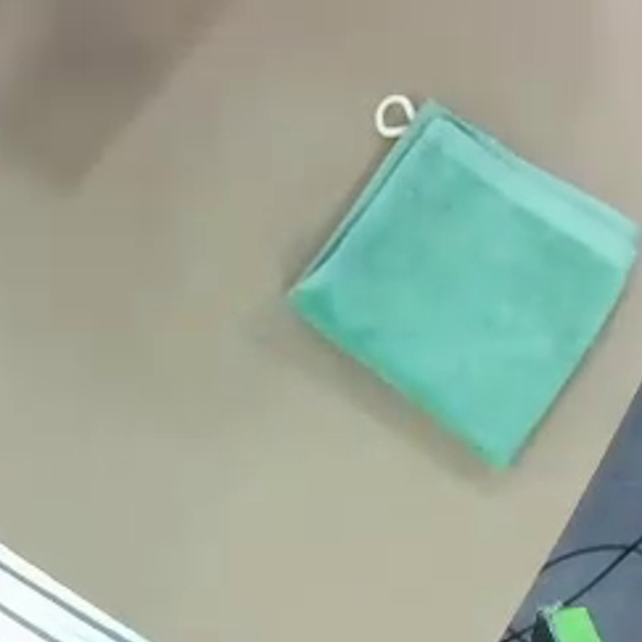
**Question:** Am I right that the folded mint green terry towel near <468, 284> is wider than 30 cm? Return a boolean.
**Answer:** False

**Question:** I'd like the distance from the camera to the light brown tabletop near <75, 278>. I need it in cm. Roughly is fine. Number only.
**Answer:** 63

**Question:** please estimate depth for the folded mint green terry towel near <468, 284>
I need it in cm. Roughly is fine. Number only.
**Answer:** 59

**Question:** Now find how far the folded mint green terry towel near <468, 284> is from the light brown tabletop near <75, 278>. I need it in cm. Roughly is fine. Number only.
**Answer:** 26

